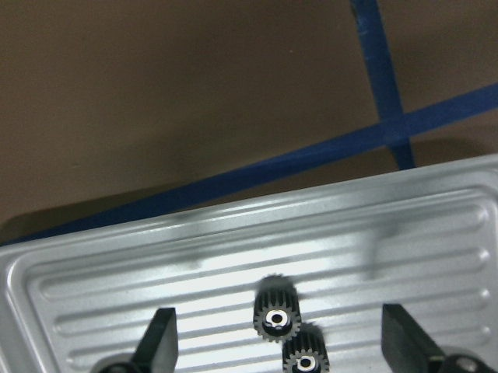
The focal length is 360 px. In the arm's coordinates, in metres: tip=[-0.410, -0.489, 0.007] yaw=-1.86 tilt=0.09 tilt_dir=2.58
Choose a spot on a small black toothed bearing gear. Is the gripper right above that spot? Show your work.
Small black toothed bearing gear: pixel (277, 316)
Where the gripper would land: (276, 313)
Error right in the image ≈ 0.000 m
Error up in the image ≈ -0.004 m
Image right, in the arm's axes = (cos(yaw), sin(yaw)) = (cos(-1.86), sin(-1.86)) = (-0.285, -0.958)
Image up, in the arm's axes = (-sin(yaw), cos(yaw)) = (0.958, -0.285)
Move = error right × image right + error up × image up = 0.000 × (-0.285, -0.958) + (-0.004) × (0.958, -0.285) = (-0.004, 0.001) m
New position = tip + move = (-0.410, -0.489) + (-0.004, 0.001) = (-0.414, -0.488) m
Distance to move = √((-0.004)² + 0.001²) = 0.004 m
Lined up (within 0.02 m)? 0.004 < 0.02, so yes
